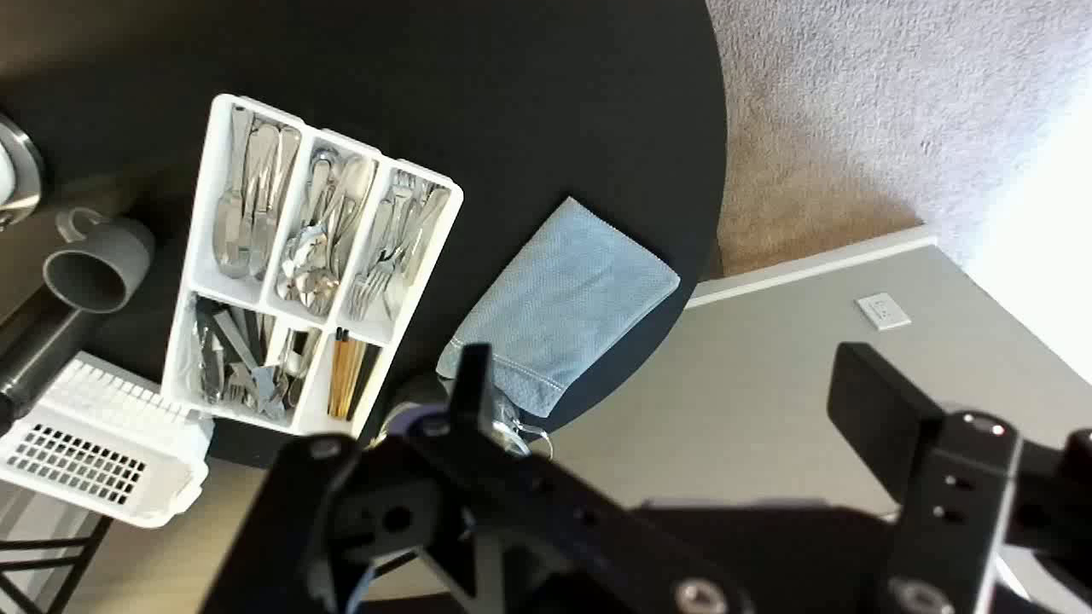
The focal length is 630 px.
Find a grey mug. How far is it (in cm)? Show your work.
Pixel: (97, 265)
Endpoints: (83, 309), (109, 219)
Size in the image = √((109 − 83)² + (309 − 219)²) = 94 px
Physical size ≈ 11.2 cm
Distance = focal length × physical size / size in the image = 630 × 11.2 / 94 = 75.1 cm
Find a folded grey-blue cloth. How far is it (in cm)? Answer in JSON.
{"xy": [564, 298], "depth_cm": 90.2}
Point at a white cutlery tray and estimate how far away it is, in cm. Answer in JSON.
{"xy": [247, 298], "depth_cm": 84.2}
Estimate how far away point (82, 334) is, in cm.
80.6
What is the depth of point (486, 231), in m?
0.847
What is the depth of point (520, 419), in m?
1.004
